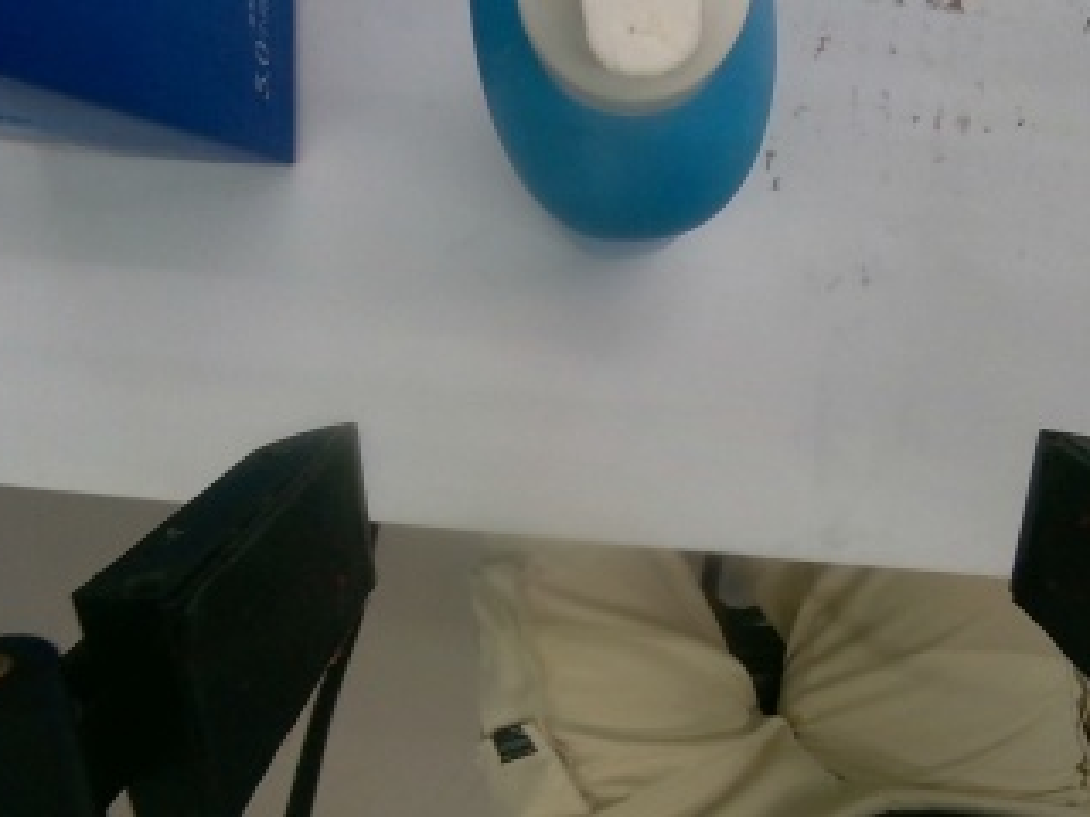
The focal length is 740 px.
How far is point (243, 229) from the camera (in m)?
0.286
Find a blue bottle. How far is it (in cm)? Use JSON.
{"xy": [628, 144], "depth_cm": 11.8}
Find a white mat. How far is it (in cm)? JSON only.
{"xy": [917, 342], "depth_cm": 30.6}
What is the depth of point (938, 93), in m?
0.285
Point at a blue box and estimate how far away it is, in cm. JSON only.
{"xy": [100, 66], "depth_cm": 16.9}
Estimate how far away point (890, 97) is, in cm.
28.5
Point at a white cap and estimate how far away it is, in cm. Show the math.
Location: (638, 32)
Opposite edges: (539, 56), (723, 56)
Size in pixels = 723 - 539 = 184 px
Physical size: about 2.5 cm
Depth = focal length * physical size / size in pixels = 740 * 2.5 / 184 = 10.1 cm
